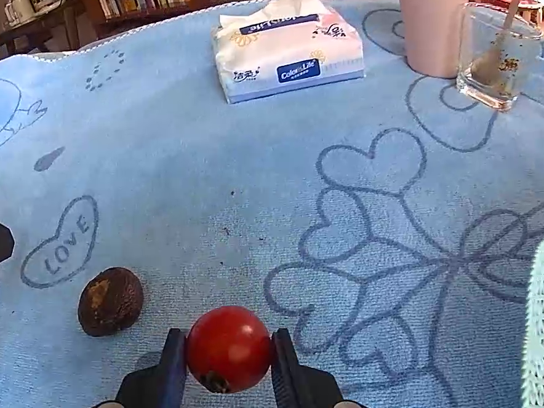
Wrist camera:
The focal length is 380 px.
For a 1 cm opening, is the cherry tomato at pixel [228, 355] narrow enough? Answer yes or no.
No.
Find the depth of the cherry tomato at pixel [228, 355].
I'd say 10.6 cm.
